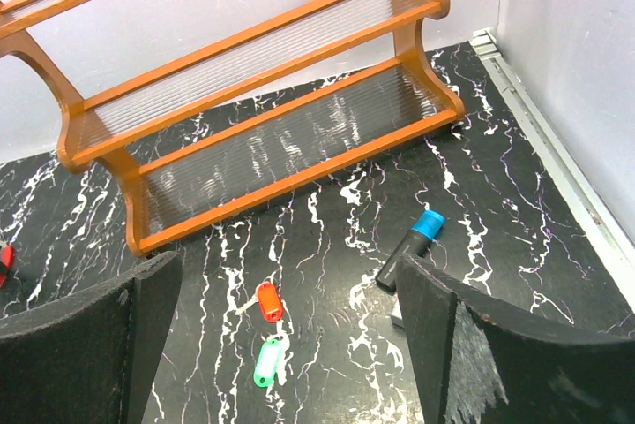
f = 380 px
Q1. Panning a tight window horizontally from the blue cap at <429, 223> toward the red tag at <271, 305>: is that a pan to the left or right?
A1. left

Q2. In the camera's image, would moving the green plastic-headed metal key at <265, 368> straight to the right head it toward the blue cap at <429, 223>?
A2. yes

